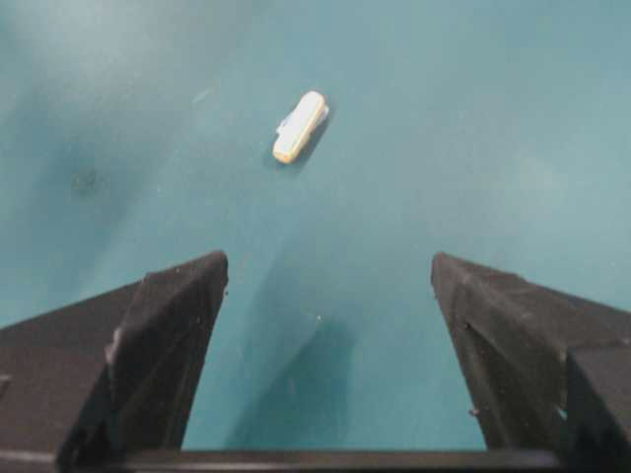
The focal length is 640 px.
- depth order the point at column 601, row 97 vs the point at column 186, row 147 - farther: point at column 601, row 97
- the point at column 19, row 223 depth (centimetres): 18.4
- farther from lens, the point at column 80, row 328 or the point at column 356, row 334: point at column 356, row 334
